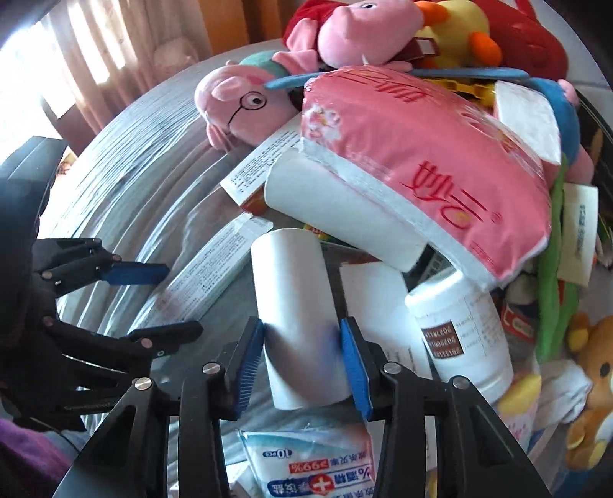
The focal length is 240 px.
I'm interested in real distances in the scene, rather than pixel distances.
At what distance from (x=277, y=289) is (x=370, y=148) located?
0.081 m

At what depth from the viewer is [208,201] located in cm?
19.0

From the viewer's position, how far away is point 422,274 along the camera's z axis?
14.1 cm

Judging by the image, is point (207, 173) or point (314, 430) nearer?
point (314, 430)

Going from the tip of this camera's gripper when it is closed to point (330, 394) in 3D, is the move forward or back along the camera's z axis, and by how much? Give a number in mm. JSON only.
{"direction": "back", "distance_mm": 28}

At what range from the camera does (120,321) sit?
15.4 cm

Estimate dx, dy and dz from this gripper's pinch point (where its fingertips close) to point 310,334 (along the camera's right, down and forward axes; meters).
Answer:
(0.003, -0.001, -0.019)

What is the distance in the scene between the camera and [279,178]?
131mm

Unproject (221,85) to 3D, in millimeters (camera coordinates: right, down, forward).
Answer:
(-69, -152, 154)

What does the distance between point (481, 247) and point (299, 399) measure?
0.103 m

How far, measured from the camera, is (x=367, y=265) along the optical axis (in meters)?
0.142

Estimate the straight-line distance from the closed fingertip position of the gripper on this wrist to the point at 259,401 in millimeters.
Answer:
60

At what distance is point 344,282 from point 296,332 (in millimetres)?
45

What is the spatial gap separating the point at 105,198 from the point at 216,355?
0.260m

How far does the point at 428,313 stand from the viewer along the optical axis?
0.096 metres

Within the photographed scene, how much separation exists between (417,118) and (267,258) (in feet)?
0.327

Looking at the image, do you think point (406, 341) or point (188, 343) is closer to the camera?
point (406, 341)

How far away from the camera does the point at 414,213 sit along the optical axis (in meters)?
0.082

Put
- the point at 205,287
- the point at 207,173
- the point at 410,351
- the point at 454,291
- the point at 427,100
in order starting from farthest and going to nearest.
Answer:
the point at 207,173
the point at 205,287
the point at 410,351
the point at 454,291
the point at 427,100

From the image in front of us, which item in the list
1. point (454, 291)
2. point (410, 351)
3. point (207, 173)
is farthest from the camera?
point (207, 173)

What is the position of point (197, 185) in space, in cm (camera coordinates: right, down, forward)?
(-9.7, -7.1, 19.7)

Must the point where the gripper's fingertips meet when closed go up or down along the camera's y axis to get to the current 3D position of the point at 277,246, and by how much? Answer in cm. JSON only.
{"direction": "up", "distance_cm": 4.4}

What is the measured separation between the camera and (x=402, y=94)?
0.066 metres

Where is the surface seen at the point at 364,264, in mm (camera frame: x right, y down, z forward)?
(39, 2, 143)

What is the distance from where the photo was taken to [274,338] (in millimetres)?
115

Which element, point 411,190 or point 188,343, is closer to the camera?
point 411,190

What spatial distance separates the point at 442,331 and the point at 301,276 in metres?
0.076
